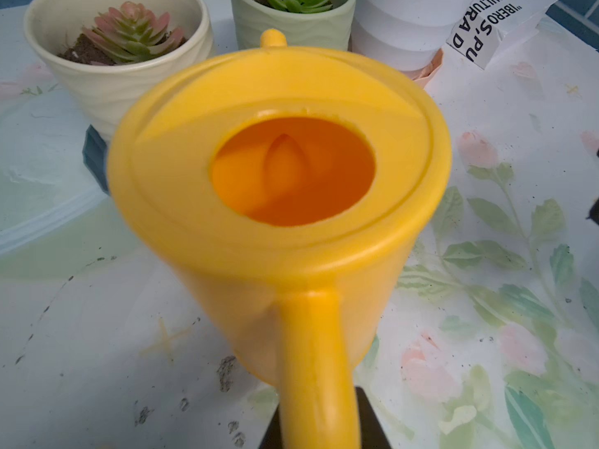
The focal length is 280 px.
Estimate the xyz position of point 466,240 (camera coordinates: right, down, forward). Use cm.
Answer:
(14.9, 1.4, 23.4)

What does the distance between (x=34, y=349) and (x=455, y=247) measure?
0.312 m

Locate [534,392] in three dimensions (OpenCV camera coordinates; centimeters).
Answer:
(17.0, 11.4, 18.1)

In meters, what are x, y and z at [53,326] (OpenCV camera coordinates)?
(-0.161, 0.063, 0.194)

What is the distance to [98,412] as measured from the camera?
0.564 ft

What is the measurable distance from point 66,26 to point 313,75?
20.4cm

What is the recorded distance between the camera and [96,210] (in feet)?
0.774

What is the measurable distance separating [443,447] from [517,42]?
46.4 cm

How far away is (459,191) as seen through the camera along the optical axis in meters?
0.257

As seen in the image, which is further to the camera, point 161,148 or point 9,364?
point 9,364

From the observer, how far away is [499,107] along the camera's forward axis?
0.316 meters

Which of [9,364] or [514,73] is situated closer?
[9,364]

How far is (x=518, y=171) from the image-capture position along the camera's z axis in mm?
273

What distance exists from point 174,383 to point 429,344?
176mm

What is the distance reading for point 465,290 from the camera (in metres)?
0.214

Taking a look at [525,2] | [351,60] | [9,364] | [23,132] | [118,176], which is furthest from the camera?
[525,2]

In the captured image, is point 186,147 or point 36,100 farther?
point 36,100

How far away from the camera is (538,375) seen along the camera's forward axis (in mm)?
186

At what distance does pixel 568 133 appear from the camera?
0.303 metres

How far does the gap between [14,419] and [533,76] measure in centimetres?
58.3

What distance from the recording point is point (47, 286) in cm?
20.7

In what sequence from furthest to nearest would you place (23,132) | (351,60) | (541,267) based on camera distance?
(23,132)
(541,267)
(351,60)

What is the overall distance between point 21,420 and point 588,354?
0.389 m
